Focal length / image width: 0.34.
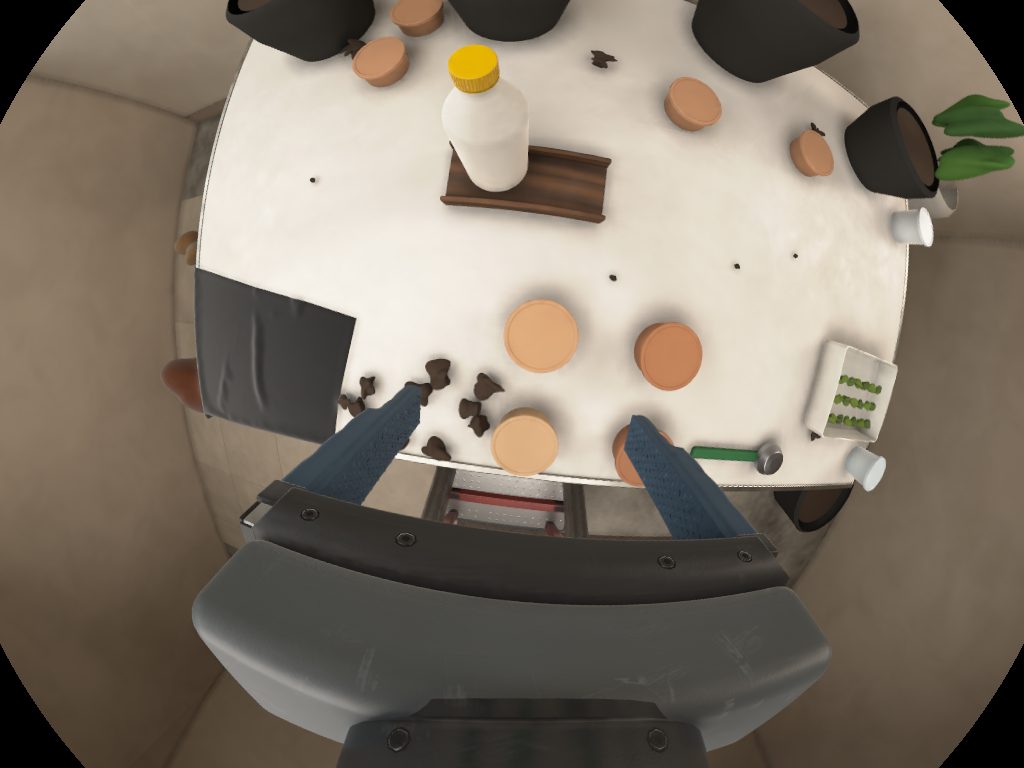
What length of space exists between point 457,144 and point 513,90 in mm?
78

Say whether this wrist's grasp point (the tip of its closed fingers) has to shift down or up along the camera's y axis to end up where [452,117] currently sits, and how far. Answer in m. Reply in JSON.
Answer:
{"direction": "up", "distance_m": 0.263}

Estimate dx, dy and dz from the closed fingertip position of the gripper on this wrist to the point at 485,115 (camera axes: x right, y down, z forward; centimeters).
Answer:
(-3.1, -25.2, 2.7)

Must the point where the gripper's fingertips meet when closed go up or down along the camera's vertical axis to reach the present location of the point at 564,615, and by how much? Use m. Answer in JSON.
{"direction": "down", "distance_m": 0.019}

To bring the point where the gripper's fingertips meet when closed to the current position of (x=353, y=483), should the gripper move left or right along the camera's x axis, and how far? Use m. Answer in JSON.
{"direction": "left", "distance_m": 0.066}

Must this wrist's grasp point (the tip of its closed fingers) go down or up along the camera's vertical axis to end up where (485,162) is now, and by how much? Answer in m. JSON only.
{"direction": "up", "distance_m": 0.256}

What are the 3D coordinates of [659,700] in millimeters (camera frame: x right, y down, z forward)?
(22, 48, 33)

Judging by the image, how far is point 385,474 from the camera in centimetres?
146.9

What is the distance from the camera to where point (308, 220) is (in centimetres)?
48.4

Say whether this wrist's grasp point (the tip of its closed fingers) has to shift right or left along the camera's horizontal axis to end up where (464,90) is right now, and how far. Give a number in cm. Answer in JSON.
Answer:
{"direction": "left", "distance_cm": 4.5}

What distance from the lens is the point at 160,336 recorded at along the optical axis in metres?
1.197

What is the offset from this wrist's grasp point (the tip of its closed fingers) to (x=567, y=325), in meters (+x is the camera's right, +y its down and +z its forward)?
(0.069, -0.103, 0.263)

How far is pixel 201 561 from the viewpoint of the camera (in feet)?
4.842

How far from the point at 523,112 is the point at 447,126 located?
0.238 ft

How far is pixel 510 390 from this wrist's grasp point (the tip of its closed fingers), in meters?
0.350

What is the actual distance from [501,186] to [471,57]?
235 millimetres

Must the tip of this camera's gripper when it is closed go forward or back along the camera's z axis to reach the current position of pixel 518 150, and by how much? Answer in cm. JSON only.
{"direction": "forward", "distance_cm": 10.3}

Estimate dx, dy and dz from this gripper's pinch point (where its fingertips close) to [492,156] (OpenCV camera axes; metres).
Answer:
(-0.028, -0.252, 0.091)

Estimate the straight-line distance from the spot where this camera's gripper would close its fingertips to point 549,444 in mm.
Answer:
326

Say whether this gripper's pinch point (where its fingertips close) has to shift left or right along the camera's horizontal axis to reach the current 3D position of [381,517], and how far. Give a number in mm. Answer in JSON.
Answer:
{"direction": "left", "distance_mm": 38}
